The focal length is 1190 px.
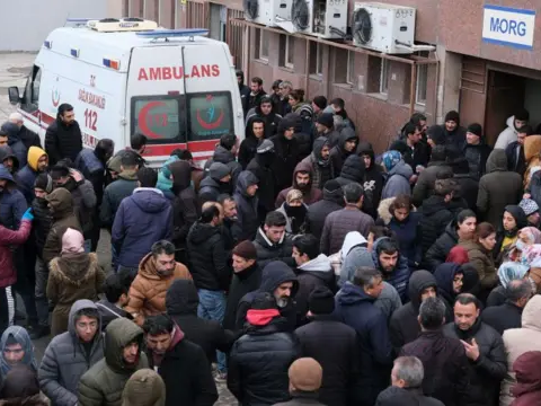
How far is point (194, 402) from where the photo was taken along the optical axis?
7.76m

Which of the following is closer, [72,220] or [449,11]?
[72,220]

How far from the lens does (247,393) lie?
7902 millimetres

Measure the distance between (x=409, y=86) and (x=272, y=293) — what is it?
9030 millimetres

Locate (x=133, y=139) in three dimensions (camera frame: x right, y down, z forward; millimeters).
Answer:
(-1523, -708, 13295)

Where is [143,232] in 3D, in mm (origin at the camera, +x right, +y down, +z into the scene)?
(-1201, 283, 11320)

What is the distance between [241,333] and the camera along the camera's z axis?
8435 millimetres

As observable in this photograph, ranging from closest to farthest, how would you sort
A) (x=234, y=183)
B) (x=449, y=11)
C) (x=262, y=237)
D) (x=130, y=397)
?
(x=130, y=397) < (x=262, y=237) < (x=234, y=183) < (x=449, y=11)

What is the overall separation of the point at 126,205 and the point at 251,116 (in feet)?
15.1

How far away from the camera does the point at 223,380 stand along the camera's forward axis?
1065 cm

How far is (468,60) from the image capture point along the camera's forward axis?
1575 centimetres

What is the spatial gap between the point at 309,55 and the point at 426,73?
3.34m

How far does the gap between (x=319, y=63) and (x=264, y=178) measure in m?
7.01

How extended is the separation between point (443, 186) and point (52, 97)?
6909 mm

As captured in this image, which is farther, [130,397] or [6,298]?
[6,298]

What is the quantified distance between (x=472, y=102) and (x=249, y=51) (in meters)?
7.17

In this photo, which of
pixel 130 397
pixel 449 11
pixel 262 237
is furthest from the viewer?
pixel 449 11

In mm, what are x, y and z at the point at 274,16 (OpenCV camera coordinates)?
(66, -3121, 19955)

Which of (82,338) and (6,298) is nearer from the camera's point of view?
(82,338)

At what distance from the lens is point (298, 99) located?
1815 cm

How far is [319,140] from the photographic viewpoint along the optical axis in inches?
528

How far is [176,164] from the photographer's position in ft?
39.8

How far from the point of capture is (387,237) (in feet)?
32.2
